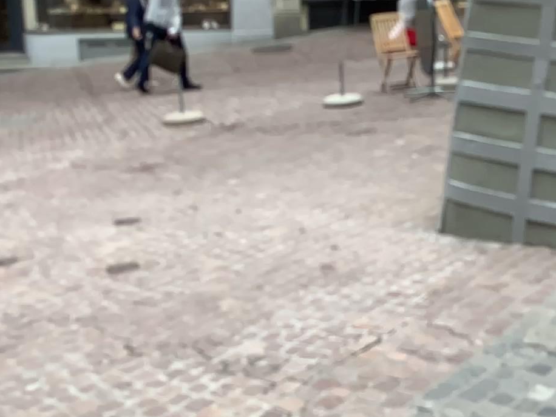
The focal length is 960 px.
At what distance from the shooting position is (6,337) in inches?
179

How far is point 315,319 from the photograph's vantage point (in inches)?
169

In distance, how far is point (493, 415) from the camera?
10.4ft

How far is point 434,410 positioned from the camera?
3.27 meters

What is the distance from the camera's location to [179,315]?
4566 millimetres

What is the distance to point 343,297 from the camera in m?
4.54

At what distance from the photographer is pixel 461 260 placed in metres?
4.87
